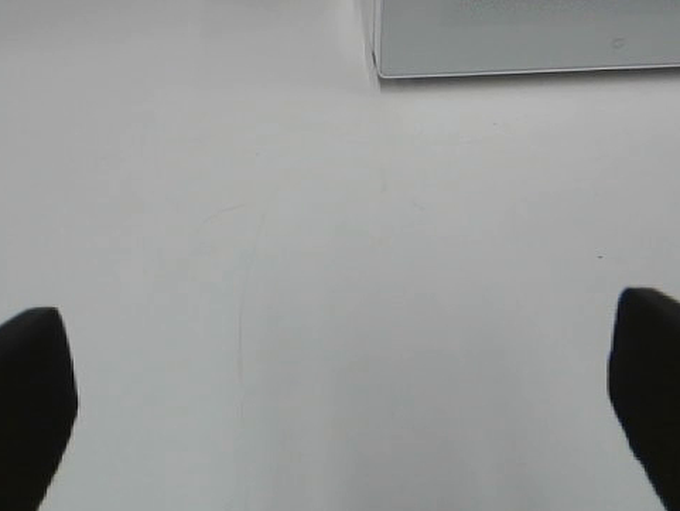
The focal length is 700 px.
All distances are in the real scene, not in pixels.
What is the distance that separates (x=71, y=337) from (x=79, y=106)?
20.1 cm

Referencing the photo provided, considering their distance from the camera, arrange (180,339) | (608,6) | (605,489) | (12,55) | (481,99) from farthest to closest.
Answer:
1. (12,55)
2. (481,99)
3. (608,6)
4. (180,339)
5. (605,489)

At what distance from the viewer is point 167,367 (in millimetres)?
396

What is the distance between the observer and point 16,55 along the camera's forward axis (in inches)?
22.13

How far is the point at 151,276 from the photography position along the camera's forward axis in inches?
16.99

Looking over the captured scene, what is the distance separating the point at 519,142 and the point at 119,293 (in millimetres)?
288

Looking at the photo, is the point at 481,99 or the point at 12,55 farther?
the point at 12,55

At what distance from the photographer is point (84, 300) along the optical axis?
42.2 centimetres

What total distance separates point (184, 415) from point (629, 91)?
39.2cm

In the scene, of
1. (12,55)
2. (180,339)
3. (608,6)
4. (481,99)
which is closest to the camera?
(180,339)

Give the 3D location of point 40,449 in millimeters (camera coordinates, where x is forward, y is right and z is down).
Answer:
(113, -46, 30)

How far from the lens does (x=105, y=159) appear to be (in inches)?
19.34

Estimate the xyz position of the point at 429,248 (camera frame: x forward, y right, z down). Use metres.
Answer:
(0.440, 0.056, -0.005)

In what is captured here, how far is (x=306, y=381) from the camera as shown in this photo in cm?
38.9

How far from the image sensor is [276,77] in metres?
0.540

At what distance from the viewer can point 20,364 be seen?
0.346 ft

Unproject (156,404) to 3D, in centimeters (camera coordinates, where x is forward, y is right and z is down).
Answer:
(38.4, -9.8, 7.9)

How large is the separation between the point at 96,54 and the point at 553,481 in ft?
1.500

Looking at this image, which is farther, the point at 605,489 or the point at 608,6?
the point at 608,6

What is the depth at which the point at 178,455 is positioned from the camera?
1.206 ft

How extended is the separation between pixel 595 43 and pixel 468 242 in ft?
0.623

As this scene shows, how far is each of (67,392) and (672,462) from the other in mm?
98

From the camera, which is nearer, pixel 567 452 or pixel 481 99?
pixel 567 452
